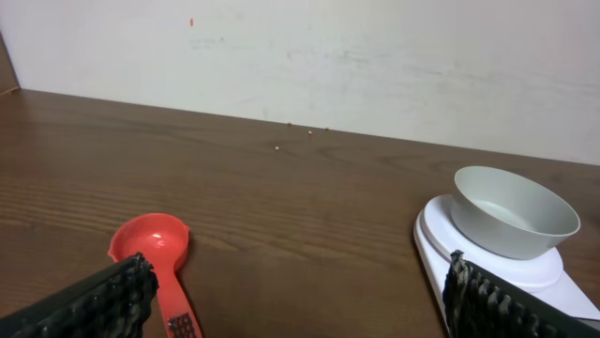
Q1. Is the part of the white scale at 536,275 lost if only the left half of the frame is kept?
A1. yes

Q2. Would shoving the white scale at 536,275 rightward bring it closer to the middle of the picture?
A2. no

